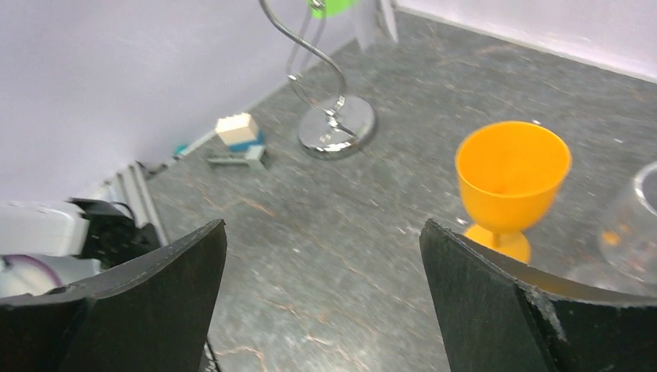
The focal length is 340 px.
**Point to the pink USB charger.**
The camera can't see the pink USB charger from here.

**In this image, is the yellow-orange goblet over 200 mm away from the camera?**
Yes.

